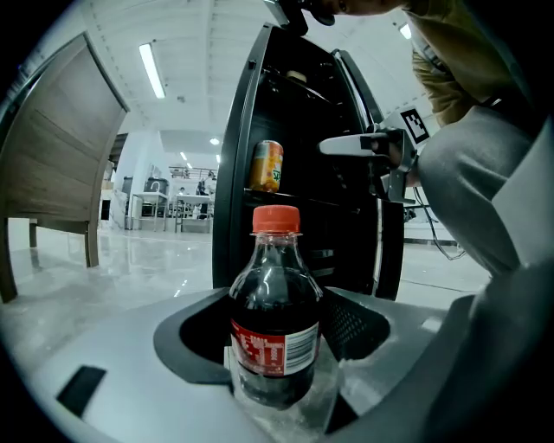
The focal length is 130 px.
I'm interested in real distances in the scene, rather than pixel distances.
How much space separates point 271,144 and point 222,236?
0.192m

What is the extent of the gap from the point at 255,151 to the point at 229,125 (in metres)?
0.071

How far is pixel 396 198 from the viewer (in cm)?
16.0

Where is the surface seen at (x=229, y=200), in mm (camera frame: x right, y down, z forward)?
(-69, -31, 183)

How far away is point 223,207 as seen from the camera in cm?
18.2

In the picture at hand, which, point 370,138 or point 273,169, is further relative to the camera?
point 273,169

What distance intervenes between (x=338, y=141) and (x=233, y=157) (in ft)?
0.512

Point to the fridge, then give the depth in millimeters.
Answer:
(229, 172), 182 millimeters

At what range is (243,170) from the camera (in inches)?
7.32

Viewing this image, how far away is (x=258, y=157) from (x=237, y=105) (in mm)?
102

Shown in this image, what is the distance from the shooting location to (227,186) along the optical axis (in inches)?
7.17

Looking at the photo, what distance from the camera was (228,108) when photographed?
87.98 inches

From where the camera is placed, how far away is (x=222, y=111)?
2.279 metres

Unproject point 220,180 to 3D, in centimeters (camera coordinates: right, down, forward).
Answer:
(-8.4, -6.2, 18.1)

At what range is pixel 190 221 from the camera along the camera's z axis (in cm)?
243.9

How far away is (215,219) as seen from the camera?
0.595 ft
